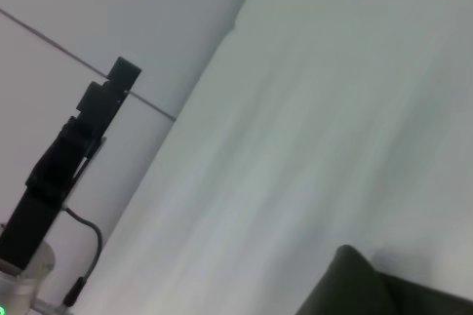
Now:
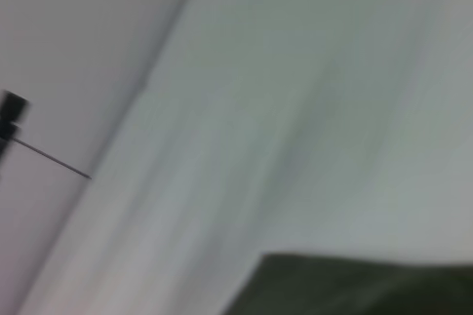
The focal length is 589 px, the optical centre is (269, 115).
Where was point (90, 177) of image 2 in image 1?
[174, 119]
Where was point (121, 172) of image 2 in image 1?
[209, 121]
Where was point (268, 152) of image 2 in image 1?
[389, 141]
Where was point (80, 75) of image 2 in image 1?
[169, 13]
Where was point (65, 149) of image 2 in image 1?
[152, 89]
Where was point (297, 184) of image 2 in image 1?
[429, 190]
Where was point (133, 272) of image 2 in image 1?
[227, 237]
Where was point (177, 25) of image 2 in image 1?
out of view
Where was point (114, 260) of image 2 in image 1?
[205, 219]
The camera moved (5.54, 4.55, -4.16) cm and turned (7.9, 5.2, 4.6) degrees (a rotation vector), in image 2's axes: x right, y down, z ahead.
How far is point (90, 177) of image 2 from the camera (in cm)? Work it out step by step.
In image 1: (174, 119)
Lens distortion: small
Corrected for the turn = (174, 119) rotated by (-7.9, -5.2, -4.6) degrees = (121, 212)
Shift in y = 212 - 177 = 35 px
Pixels from centre = 212 - 115 = 97 px
Depth = (focal length * move down - pixels from centre * move ahead) / shift = (589 * 4.55 - 97 * (-4.16)) / 35 = (2679.95 - (-403.52)) / 35 = 3083.47 / 35 = 88.1 cm
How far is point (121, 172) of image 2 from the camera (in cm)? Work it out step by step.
In image 1: (209, 121)
Lens distortion: small
Corrected for the turn = (209, 121) rotated by (-7.9, -5.2, -4.6) degrees = (157, 211)
Shift in y = 211 - 172 = 39 px
Pixels from centre = 211 - 115 = 96 px
Depth = (focal length * move down - pixels from centre * move ahead) / shift = (589 * 4.55 - 96 * (-4.16)) / 39 = (2679.95 - (-399.36)) / 39 = 3079.31 / 39 = 79.0 cm
